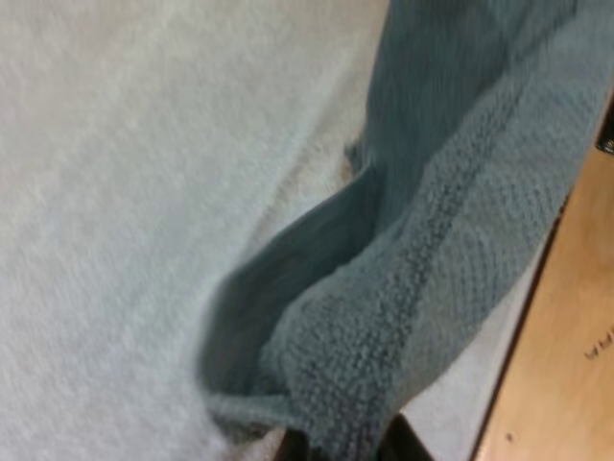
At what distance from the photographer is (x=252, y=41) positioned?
19.01 inches

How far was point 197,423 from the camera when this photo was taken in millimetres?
381

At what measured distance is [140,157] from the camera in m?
0.44

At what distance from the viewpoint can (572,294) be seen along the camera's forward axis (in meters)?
0.41

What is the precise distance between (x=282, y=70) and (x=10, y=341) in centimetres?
28.2

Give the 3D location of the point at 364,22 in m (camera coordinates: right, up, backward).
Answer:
(0.038, 0.183, -0.495)

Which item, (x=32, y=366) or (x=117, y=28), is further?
(x=117, y=28)

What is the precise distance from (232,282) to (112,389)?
0.341 ft

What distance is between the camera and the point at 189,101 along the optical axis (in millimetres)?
459

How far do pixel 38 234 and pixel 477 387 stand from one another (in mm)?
321

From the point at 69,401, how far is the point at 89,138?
0.631ft

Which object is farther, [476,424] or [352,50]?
[352,50]

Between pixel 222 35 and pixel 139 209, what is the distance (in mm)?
166

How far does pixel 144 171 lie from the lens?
43.6cm

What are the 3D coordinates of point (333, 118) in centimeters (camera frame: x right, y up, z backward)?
(1.1, 9.6, -46.0)

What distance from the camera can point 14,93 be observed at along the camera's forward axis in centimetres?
46.1

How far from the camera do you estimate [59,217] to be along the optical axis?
16.59 inches

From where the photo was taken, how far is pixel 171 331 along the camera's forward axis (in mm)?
399

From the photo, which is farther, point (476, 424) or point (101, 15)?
point (101, 15)

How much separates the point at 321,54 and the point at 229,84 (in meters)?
0.08

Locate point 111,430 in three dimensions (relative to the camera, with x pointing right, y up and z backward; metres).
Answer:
(-0.134, -0.122, -0.379)
